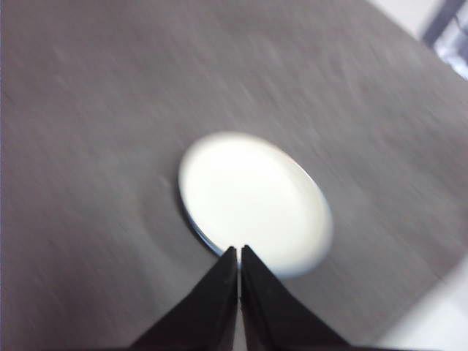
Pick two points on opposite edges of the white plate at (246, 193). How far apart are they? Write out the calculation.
True span ≈ 22.9 cm
Edge pixels: (178, 175), (330, 228)
Span in pixels = sqrt((330 - 178)^2 + (228 - 175)^2) = 161 px
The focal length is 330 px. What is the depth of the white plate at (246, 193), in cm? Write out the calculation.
Distance from the camera = focal length * true span / span in pixels = 330 * 22.9 / 161 = 46.9 cm
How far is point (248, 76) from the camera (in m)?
0.68
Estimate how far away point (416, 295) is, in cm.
44.6
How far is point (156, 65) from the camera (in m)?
0.62
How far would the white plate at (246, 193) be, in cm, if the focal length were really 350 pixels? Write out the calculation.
Distance from the camera = focal length * true span / span in pixels = 350 * 22.9 / 161 = 49.8 cm
